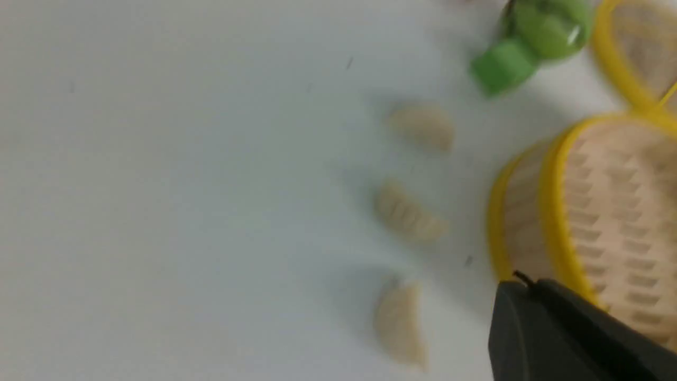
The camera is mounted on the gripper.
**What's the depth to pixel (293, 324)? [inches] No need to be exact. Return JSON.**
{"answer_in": 10}

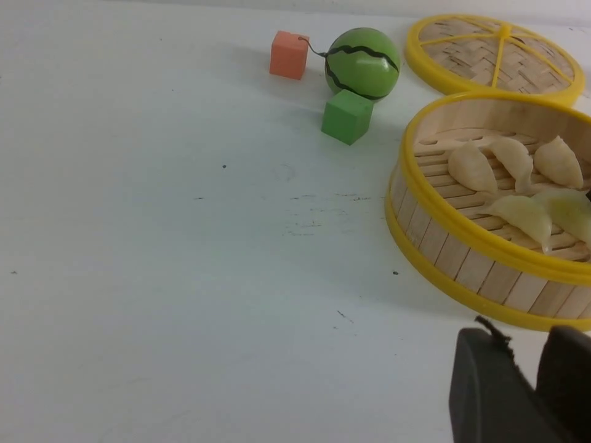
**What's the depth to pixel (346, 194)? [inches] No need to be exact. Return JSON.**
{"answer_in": 19}

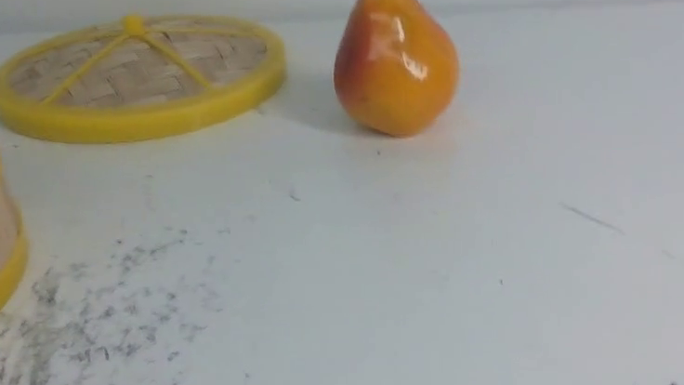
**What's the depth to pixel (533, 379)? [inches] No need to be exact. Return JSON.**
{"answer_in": 13}

